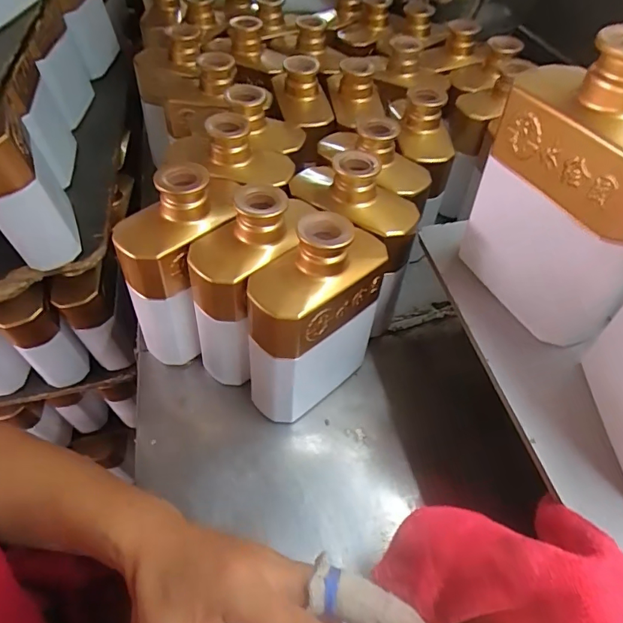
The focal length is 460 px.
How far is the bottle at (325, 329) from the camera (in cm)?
34.9
